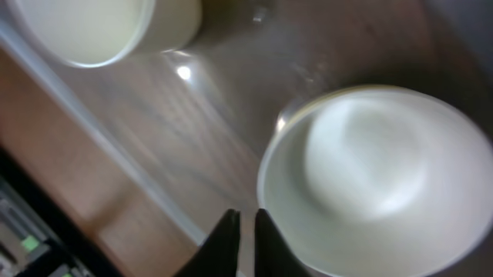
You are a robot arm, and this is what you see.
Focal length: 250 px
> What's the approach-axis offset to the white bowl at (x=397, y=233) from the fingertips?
0.064 m
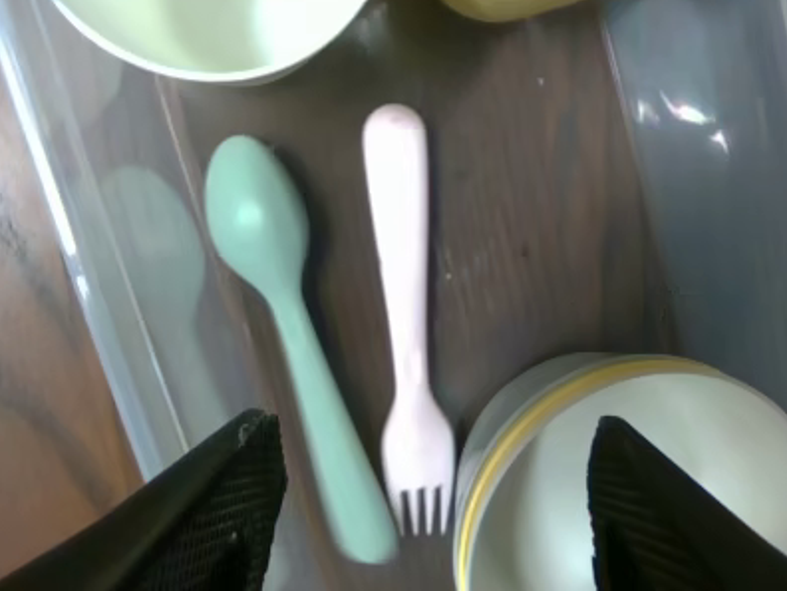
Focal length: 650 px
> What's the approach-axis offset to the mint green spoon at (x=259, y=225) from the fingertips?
0.110 m
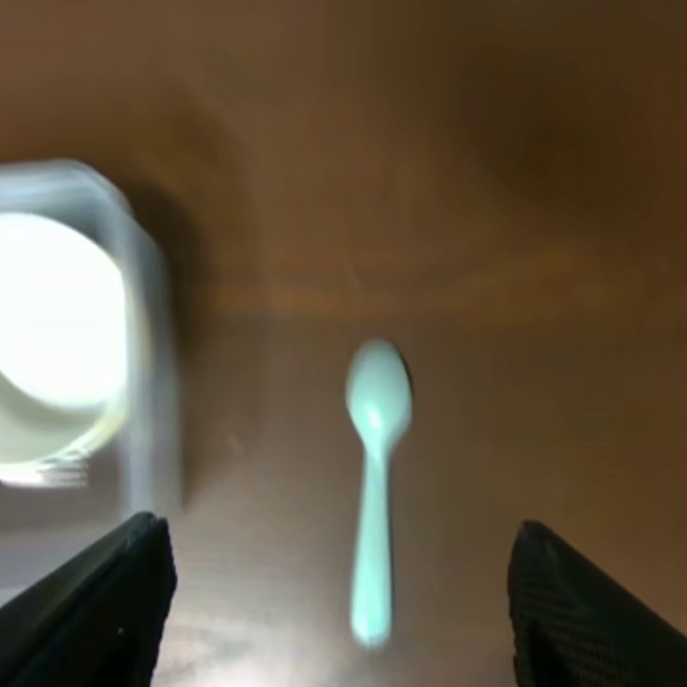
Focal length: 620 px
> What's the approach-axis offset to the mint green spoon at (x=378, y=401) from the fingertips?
0.221 m
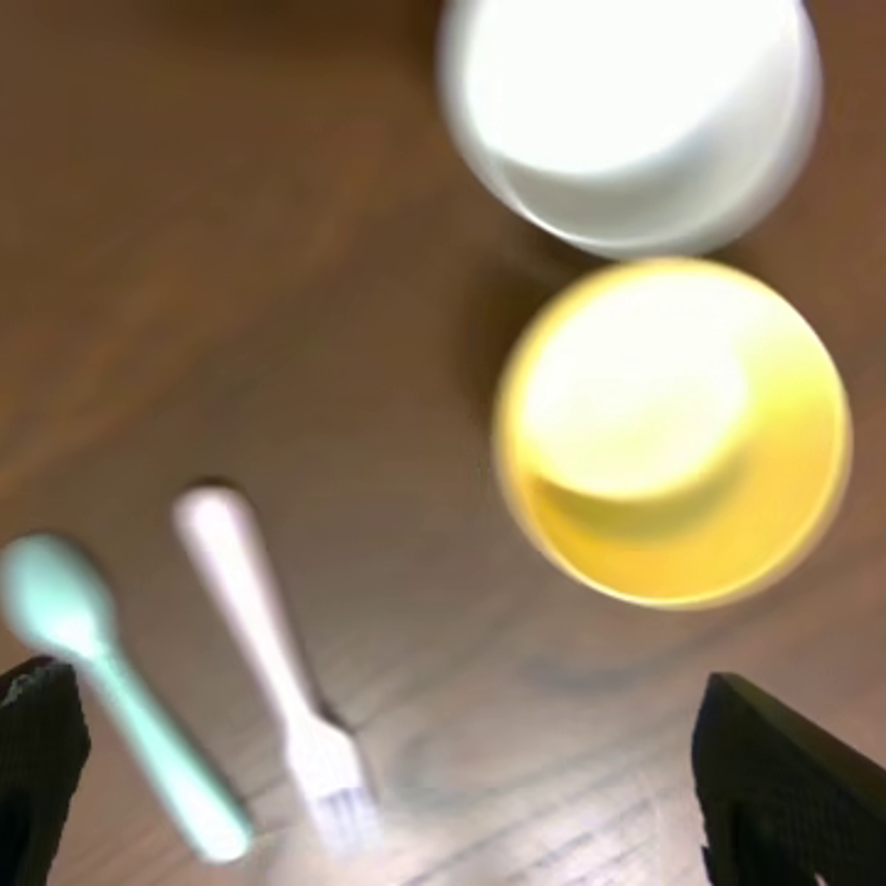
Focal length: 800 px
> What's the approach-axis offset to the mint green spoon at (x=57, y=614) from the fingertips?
0.190 m
